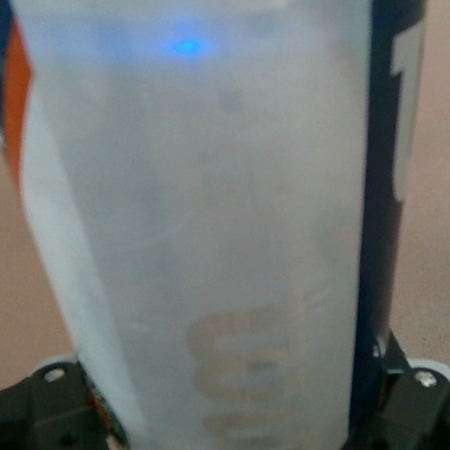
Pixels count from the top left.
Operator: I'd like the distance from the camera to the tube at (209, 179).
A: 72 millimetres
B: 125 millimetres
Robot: A: 72 millimetres
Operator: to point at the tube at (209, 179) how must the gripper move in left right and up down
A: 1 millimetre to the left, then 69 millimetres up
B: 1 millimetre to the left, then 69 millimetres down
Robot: A: 1 millimetre to the left, then 69 millimetres up
